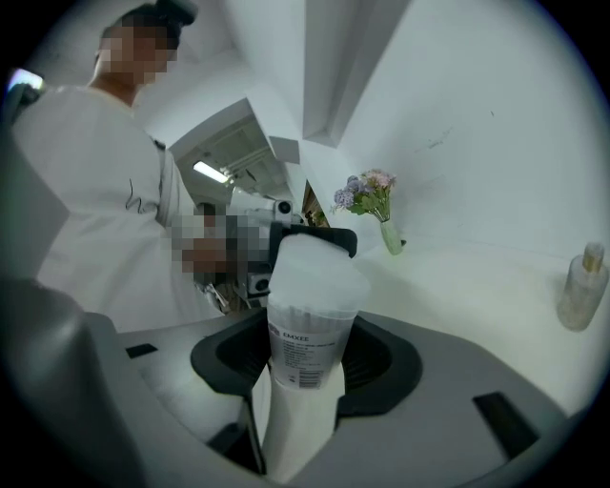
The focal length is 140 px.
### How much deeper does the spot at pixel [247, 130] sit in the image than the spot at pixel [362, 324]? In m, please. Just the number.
2.34

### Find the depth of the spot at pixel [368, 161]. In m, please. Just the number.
0.59

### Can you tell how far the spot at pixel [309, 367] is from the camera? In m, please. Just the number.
0.07

